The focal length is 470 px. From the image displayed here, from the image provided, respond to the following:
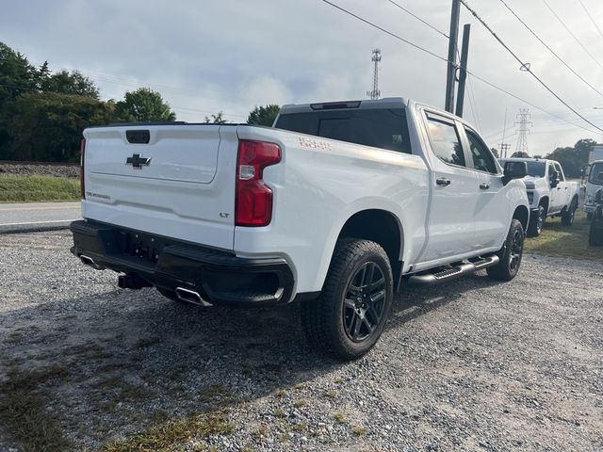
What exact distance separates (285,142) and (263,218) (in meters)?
0.48

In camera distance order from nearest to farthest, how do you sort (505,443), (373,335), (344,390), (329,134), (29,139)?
(505,443), (344,390), (373,335), (329,134), (29,139)

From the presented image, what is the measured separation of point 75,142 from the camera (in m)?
44.1

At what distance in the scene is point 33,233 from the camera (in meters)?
9.22

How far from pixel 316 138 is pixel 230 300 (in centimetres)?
118

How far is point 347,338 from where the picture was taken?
350 centimetres

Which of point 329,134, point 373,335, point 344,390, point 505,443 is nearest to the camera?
point 505,443

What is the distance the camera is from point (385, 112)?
4508mm

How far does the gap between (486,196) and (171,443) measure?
4339 millimetres

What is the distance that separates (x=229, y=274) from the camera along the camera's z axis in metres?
2.74

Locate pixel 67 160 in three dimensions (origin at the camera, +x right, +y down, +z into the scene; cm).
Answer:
(-2188, -612, 4438)

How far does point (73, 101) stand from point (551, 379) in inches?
1904

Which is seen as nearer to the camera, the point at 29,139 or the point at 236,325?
the point at 236,325

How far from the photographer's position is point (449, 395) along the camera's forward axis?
3199mm

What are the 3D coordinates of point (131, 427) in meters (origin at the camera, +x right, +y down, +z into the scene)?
(-0.94, 1.12, 2.64)

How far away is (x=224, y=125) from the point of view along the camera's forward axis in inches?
111

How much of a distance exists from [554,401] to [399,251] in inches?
60.6

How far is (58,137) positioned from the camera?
4312cm

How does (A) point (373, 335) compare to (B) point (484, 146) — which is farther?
(B) point (484, 146)

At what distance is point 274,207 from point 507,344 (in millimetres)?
2686

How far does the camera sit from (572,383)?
11.4 feet

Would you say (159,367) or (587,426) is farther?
(159,367)

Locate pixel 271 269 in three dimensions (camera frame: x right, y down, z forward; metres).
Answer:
(-0.18, 0.26, 2.83)
